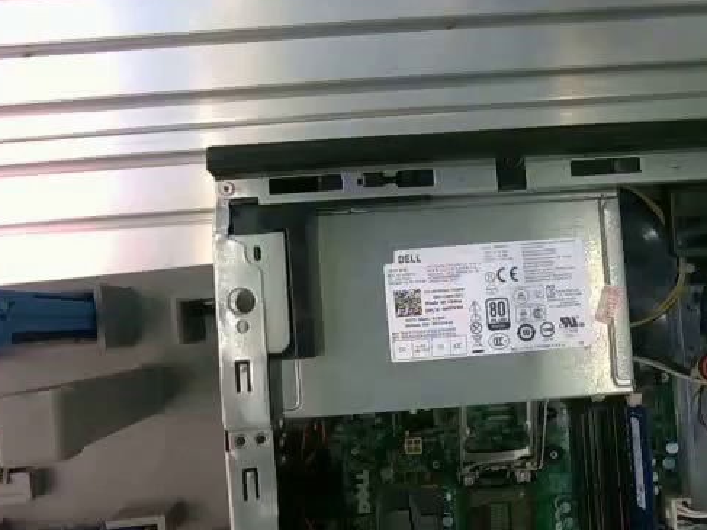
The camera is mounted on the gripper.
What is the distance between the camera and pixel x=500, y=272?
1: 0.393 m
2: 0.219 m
2
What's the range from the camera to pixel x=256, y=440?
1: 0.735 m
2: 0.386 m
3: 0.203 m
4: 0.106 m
3
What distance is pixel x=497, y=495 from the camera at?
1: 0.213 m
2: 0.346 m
2
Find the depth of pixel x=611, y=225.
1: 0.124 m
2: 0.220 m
2
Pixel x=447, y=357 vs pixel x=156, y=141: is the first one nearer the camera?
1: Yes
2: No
1
